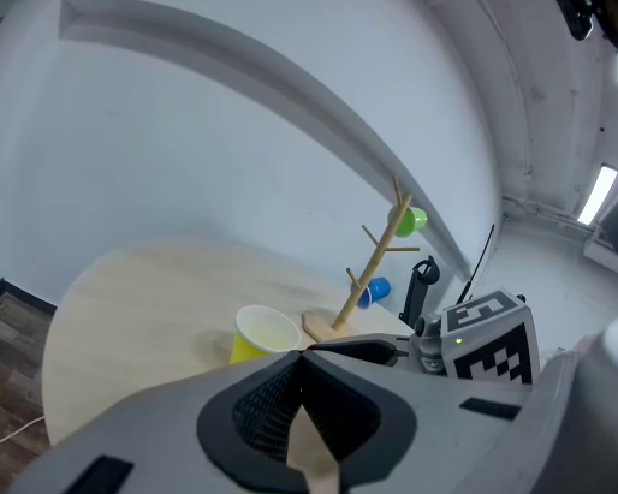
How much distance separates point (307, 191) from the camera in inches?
35.31

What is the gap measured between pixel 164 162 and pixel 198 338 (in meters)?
0.73

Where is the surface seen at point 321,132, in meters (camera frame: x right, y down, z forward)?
(0.065, -0.568, 0.825)

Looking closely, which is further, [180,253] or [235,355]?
[180,253]

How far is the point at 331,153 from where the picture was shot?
884 millimetres

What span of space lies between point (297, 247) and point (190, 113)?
0.79 metres

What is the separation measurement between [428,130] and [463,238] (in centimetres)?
133.6

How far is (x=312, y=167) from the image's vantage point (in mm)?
866

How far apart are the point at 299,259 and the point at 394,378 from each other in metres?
0.94

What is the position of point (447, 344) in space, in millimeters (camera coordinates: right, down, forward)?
(86, 59, 88)

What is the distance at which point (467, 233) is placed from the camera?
1687 mm

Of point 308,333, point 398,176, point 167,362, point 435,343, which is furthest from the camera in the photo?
point 398,176

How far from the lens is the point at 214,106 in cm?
58.9

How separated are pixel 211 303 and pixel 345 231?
0.91 meters

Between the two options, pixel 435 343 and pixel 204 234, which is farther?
pixel 204 234

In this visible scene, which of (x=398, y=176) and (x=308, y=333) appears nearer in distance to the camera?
(x=308, y=333)

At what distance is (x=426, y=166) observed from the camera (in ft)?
3.34

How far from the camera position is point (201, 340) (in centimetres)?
20.2

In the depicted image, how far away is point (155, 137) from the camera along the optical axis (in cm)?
52.6

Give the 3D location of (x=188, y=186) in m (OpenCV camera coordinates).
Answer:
(-0.496, -0.254, 0.652)

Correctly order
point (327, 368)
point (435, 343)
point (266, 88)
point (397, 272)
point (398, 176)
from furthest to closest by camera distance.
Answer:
point (397, 272) > point (398, 176) > point (266, 88) > point (435, 343) > point (327, 368)

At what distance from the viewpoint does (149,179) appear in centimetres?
56.7

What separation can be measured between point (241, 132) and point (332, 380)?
2.841 feet
